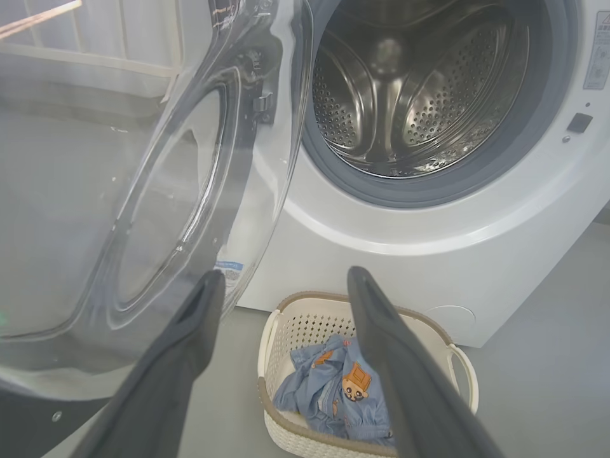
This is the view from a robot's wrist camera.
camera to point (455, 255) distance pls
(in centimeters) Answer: around 48.6 cm
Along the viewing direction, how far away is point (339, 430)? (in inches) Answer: around 17.1 in
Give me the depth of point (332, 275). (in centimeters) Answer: around 53.3 cm
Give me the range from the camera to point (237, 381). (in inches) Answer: around 20.4 in
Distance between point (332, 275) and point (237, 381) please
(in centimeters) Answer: around 23.2 cm
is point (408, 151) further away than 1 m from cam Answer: no
